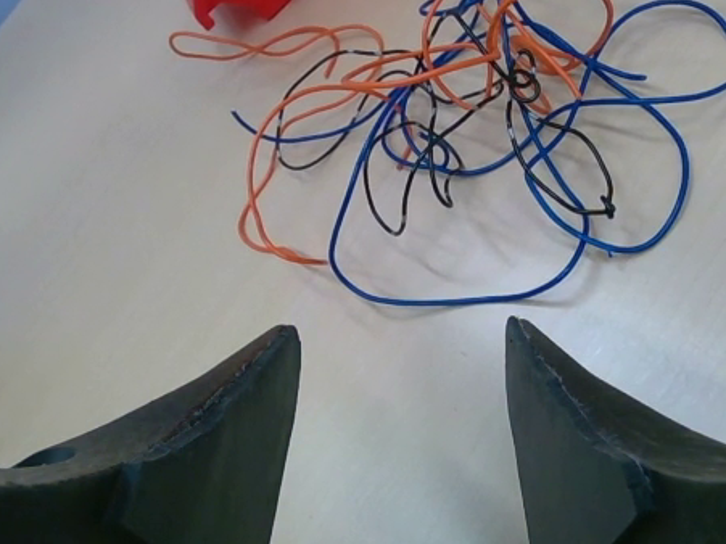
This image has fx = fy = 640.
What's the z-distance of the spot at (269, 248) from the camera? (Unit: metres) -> 0.270
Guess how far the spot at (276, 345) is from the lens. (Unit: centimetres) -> 12.8
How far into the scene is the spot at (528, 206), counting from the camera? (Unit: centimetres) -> 20.9
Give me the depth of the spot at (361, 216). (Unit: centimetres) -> 24.9
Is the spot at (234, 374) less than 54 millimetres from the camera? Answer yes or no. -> no
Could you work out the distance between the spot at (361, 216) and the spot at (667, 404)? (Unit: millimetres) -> 132
